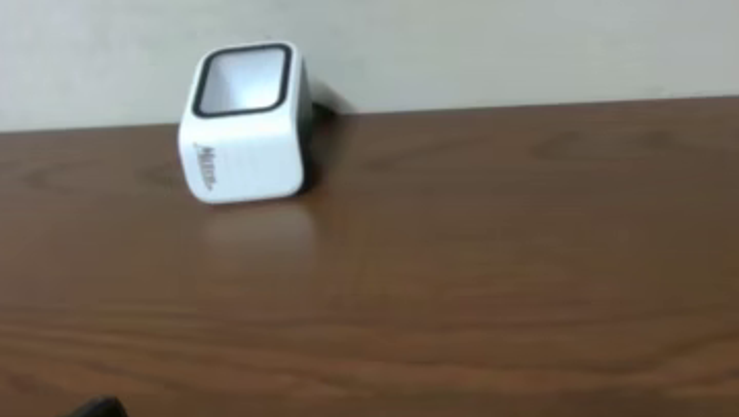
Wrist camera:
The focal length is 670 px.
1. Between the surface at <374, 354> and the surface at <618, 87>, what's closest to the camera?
The surface at <374, 354>
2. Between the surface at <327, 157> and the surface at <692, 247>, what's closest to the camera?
The surface at <692, 247>
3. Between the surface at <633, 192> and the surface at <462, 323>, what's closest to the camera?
The surface at <462, 323>
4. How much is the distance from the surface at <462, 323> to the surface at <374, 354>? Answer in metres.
Approx. 0.051m
